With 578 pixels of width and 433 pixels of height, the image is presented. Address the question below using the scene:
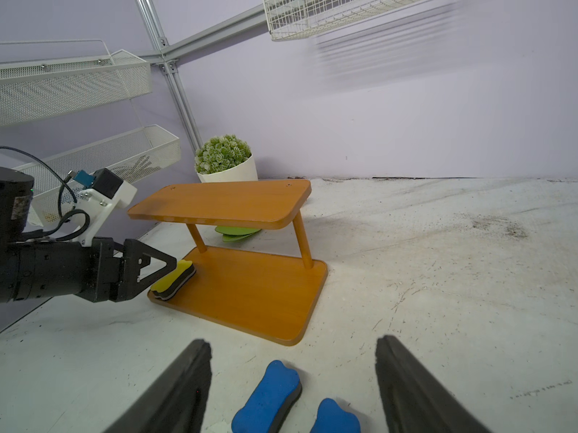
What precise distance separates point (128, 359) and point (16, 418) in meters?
0.13

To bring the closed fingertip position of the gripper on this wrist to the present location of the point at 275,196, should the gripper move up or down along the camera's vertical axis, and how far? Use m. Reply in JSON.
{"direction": "up", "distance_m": 0.073}

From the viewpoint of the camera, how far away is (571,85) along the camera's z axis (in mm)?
378

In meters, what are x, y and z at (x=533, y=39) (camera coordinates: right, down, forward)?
(0.385, -0.260, 0.374)

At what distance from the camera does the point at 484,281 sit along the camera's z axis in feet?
1.01

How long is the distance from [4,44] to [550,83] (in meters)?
1.00

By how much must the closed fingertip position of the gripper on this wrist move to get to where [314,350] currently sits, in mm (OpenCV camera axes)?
(28, 97, 190)

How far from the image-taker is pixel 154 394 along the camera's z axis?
6.7 centimetres

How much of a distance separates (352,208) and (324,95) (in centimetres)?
25.9

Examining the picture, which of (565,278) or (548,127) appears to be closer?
(565,278)

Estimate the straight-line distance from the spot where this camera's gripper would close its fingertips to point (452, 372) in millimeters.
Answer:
230

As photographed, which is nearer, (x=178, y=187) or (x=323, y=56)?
(x=178, y=187)

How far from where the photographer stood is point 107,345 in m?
0.36

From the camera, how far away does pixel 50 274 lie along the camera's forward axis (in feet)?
0.84

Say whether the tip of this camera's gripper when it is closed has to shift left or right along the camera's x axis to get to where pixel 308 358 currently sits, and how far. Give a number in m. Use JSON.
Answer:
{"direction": "right", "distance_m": 0.021}

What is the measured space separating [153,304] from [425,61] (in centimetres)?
63.7

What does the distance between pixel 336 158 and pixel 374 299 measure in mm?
393

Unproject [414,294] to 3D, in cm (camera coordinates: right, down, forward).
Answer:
(16.4, 9.5, 31.6)

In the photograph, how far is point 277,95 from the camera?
628mm

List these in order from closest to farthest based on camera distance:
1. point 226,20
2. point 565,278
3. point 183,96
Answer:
point 565,278
point 226,20
point 183,96

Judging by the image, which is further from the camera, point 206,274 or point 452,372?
point 206,274

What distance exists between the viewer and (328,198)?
582 mm

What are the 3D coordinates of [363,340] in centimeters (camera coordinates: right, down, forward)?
(8.7, 13.4, 28.3)

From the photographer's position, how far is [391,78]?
48.8 cm

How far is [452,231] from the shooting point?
1.292 ft

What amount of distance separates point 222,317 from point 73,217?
0.22 meters

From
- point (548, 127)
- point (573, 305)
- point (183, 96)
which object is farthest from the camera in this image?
point (183, 96)
